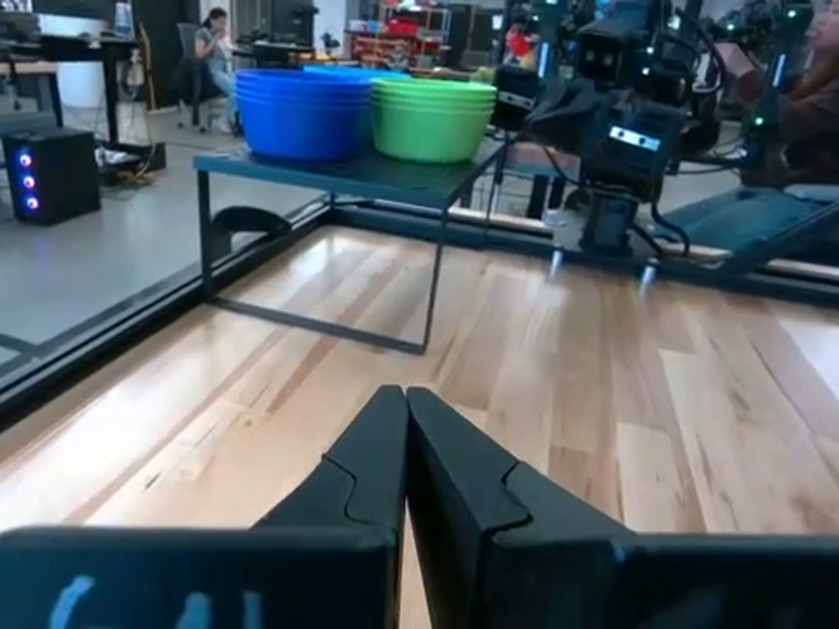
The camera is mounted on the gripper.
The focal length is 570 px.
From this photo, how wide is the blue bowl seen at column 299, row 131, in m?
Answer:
0.044 m.
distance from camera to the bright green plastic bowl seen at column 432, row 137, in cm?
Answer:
49.1 cm.
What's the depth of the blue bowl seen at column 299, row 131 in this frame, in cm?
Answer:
45.0 cm.
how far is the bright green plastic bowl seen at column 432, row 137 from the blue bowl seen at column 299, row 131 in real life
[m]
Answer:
0.118 m.
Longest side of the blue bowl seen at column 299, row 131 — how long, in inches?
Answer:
4.1 in.
